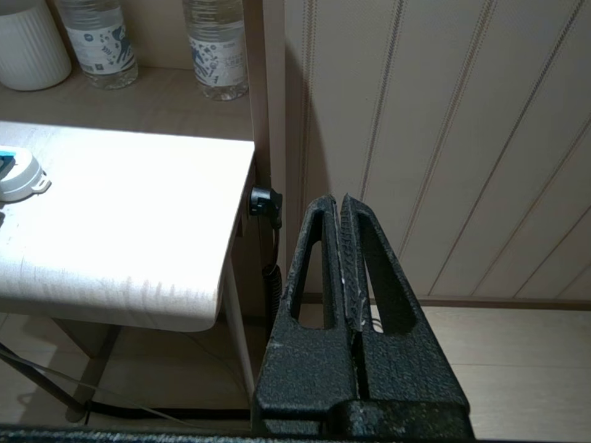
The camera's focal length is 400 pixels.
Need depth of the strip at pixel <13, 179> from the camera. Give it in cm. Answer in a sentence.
Looking through the camera, the strip at pixel <13, 179> is about 39.3 cm away.

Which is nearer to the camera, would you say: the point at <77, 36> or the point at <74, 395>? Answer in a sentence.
The nearer to the camera, of the point at <77, 36> and the point at <74, 395>, is the point at <77, 36>.

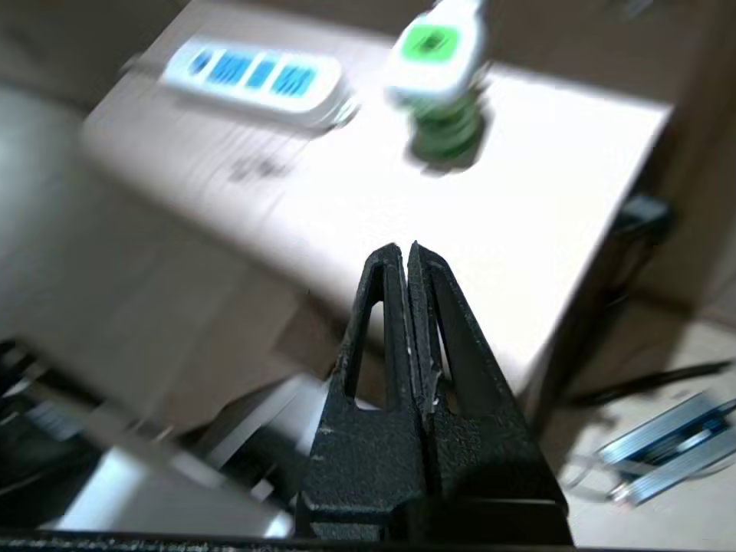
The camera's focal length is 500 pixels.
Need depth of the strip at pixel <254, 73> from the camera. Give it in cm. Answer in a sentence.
Looking through the camera, the strip at pixel <254, 73> is about 40.9 cm away.

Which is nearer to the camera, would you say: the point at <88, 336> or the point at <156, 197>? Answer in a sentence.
The nearer to the camera, of the point at <88, 336> and the point at <156, 197>, is the point at <156, 197>.

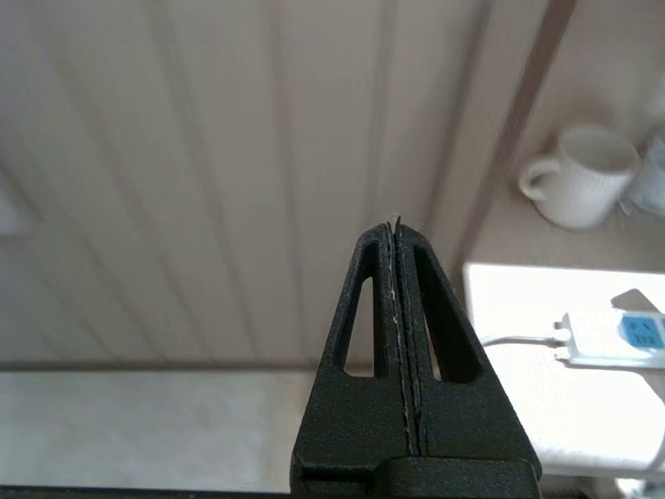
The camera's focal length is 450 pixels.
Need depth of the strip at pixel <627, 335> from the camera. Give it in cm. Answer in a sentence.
Looking through the camera, the strip at pixel <627, 335> is about 43.5 cm away.

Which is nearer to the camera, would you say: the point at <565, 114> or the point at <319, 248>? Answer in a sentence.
The nearer to the camera, of the point at <565, 114> and the point at <319, 248>, is the point at <565, 114>.

